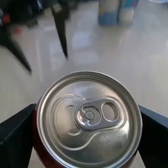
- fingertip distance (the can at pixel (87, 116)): 0.022 meters
